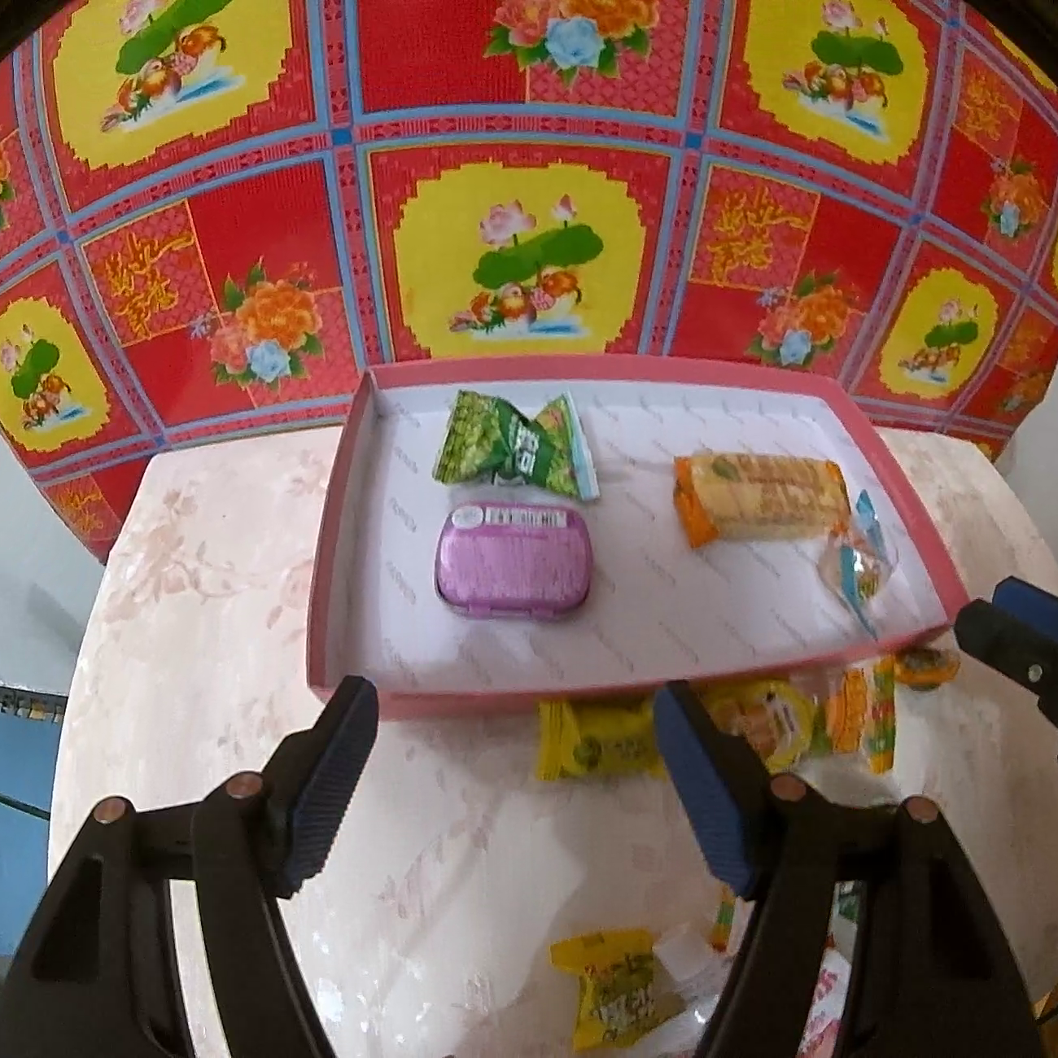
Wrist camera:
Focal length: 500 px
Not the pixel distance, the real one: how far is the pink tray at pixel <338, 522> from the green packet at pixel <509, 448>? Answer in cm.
~7.7 centimetres.
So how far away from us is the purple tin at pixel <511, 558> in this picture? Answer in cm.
~18.6 centimetres.
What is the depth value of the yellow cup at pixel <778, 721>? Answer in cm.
~14.5 centimetres.
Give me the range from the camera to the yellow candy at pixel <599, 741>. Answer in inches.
~5.6 inches.
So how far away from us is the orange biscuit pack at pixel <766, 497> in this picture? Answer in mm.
~202 millimetres.
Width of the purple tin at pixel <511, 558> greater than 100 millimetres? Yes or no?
No.
